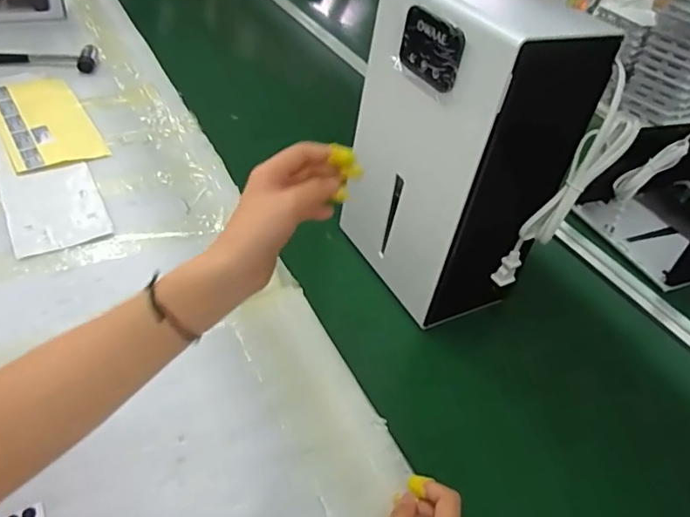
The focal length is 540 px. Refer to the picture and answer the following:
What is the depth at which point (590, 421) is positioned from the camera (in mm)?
602

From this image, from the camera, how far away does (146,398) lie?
1.690 ft

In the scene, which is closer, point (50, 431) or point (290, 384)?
point (50, 431)

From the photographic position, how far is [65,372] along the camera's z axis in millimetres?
364

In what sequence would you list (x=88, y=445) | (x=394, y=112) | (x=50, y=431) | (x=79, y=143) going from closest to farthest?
(x=50, y=431) → (x=88, y=445) → (x=394, y=112) → (x=79, y=143)

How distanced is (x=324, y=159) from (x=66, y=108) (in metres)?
0.614

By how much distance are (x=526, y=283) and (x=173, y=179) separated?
50.2cm

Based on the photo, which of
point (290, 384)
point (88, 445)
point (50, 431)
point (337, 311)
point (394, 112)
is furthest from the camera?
point (337, 311)

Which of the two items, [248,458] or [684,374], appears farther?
[684,374]

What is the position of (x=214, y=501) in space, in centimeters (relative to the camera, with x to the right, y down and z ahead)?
(-10.6, 19.8, 45.5)

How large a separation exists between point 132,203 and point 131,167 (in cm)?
8.8

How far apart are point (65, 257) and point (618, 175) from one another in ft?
2.594

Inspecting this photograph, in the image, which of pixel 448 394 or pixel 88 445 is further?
pixel 448 394

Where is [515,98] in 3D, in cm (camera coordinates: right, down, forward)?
(14.6, -13.8, 45.5)

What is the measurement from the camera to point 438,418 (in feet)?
2.151

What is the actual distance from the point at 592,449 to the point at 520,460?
77 millimetres

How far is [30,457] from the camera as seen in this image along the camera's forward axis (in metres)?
0.358

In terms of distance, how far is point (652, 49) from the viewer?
111.4 centimetres

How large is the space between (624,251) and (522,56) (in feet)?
1.551

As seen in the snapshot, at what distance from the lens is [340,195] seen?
456 mm

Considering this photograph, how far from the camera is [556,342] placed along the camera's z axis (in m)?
0.643

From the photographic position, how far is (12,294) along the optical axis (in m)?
0.589

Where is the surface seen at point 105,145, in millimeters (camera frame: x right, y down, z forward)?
(-356, -169, 805)
